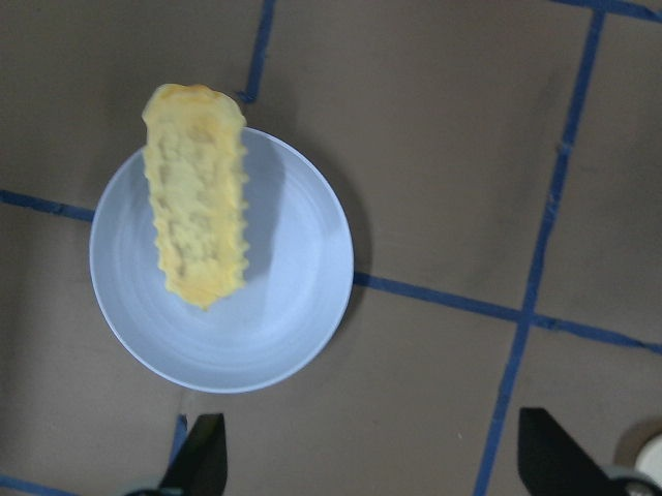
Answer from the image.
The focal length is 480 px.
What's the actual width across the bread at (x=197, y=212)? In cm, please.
6.3cm.

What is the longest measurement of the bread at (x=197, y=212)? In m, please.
0.153m.

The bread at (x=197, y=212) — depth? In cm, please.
32.4cm.

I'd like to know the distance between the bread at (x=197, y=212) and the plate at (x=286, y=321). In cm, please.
11.2cm.

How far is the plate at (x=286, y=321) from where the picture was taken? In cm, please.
37.8cm.

